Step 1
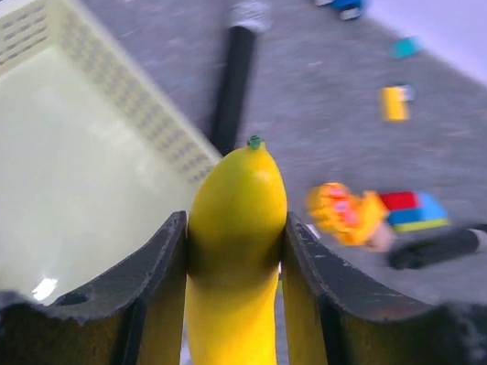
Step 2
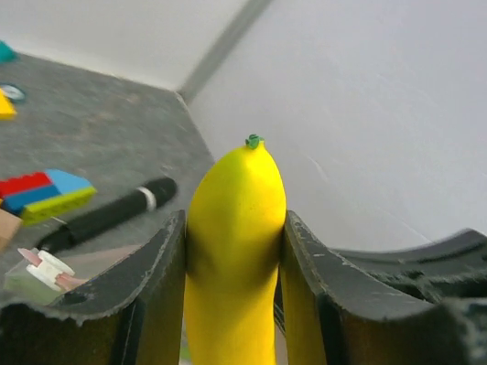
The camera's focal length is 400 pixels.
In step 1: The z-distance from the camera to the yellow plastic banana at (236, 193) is 4.8 inches.
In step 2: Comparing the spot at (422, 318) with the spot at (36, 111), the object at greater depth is the spot at (36, 111).
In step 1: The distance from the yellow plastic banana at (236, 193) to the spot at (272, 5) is 18.8 inches.
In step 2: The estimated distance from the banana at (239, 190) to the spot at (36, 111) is 22.6 inches.
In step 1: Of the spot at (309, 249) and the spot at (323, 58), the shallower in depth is the spot at (309, 249).
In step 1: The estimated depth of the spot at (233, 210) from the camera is 4.9 inches.
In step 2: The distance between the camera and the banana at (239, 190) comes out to 4.5 inches.
